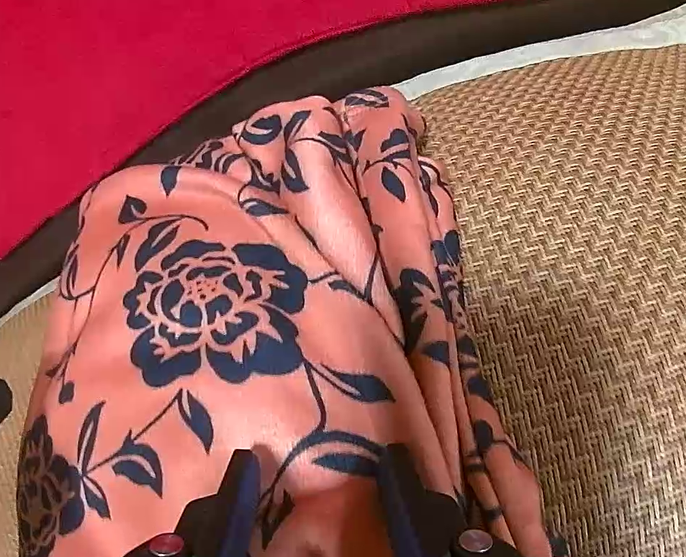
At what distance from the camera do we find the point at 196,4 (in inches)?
13.56

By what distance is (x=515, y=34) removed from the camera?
0.35m

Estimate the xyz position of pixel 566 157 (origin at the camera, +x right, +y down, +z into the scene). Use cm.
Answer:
(12.4, -7.0, 21.8)

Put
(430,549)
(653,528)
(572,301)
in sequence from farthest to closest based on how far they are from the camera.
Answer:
(572,301)
(653,528)
(430,549)

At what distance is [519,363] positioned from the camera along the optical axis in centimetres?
16.7

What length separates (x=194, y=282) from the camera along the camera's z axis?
14.9 cm

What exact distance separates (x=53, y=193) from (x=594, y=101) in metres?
0.52

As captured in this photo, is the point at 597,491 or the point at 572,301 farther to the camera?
the point at 572,301

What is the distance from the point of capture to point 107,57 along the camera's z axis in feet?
1.19

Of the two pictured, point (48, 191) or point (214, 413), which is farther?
point (48, 191)

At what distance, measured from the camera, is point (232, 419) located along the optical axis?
12.2 centimetres

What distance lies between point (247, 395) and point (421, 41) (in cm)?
36.4

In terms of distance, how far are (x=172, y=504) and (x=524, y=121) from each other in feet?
0.89

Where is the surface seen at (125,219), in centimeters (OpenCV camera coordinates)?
(-9.5, -2.9, 17.8)

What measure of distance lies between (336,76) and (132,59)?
0.20 meters

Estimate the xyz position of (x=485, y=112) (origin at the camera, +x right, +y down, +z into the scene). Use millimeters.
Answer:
(93, -110, 265)

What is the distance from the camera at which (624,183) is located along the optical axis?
193 mm

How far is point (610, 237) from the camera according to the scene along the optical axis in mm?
180

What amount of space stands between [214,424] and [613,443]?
14.0 centimetres

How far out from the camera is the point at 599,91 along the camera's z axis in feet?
0.79

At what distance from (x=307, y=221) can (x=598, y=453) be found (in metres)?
0.14

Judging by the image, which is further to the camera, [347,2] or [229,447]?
[347,2]

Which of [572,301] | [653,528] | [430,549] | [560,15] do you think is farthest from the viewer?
[560,15]
